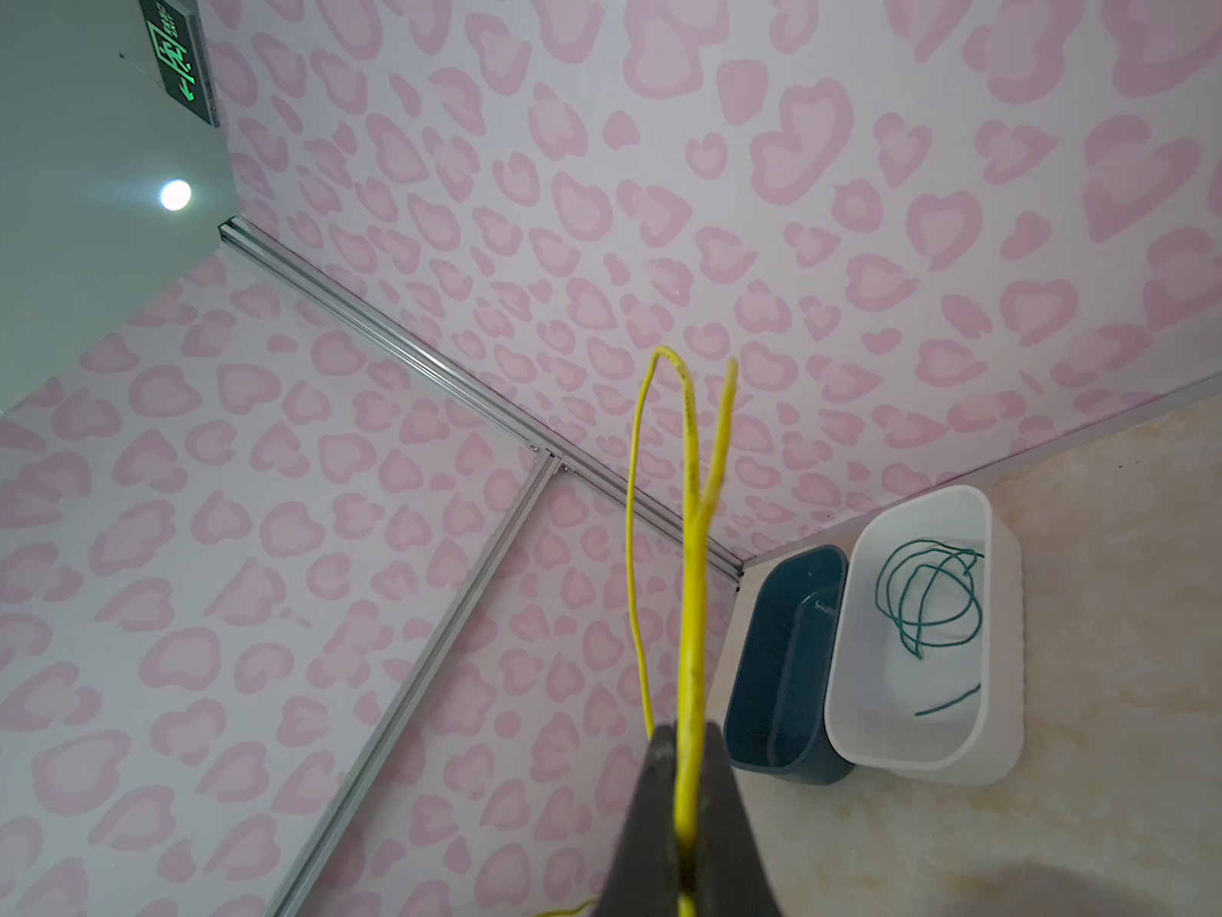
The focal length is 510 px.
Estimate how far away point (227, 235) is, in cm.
74.5
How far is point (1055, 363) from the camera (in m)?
0.477
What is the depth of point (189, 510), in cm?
64.9
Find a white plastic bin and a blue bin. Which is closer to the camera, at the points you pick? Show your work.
White plastic bin: pixel (887, 733), depth ≈ 48.5 cm
Blue bin: pixel (774, 711), depth ≈ 63.7 cm
Depths: 48.5 < 63.7
Answer: white plastic bin
